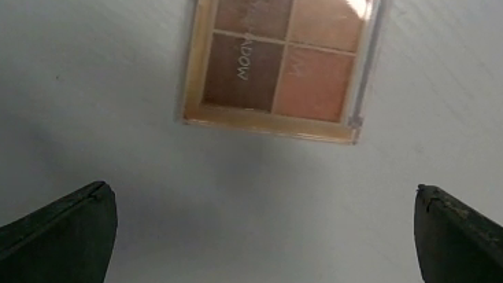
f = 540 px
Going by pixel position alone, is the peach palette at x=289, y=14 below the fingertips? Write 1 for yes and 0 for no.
0
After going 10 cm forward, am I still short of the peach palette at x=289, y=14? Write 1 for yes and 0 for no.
0
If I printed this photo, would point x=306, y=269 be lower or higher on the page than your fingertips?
lower
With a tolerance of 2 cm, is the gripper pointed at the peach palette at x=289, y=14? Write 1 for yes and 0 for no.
1
